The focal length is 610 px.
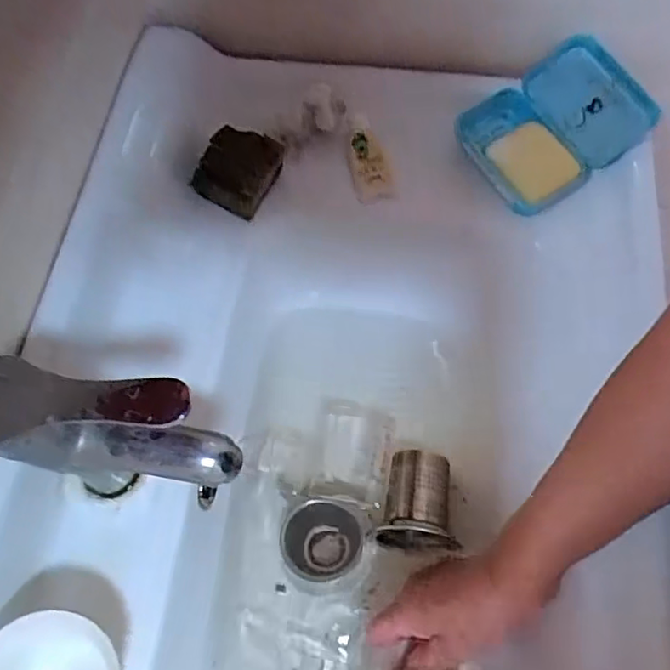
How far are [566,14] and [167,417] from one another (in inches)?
19.11

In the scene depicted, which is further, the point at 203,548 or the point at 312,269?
the point at 312,269

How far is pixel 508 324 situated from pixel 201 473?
33.4 cm

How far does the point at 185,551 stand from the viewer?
20.41 inches

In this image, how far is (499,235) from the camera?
1.803 ft

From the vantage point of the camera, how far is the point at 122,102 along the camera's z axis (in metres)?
0.53

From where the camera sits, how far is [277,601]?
515 millimetres

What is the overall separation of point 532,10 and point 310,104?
205 millimetres

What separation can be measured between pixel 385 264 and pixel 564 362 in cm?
18.5

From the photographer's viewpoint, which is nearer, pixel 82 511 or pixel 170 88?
pixel 82 511

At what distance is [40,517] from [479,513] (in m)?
0.34

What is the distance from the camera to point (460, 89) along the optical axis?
576 mm

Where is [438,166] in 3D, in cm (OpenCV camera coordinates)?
(9.3, -15.2, 55.1)

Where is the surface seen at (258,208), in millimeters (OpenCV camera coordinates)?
(-67, -112, 542)

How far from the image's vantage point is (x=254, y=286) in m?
0.57

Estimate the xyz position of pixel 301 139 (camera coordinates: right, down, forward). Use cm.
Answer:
(-3.1, -17.9, 56.0)

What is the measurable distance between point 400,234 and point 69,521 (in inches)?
14.05

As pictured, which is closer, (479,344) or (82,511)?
(82,511)

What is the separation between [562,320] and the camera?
1.806 feet

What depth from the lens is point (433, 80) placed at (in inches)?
22.66

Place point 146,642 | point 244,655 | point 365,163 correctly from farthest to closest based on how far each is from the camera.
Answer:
point 365,163 > point 244,655 > point 146,642

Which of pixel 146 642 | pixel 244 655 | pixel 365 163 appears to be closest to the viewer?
pixel 146 642

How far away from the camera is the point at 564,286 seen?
0.55m
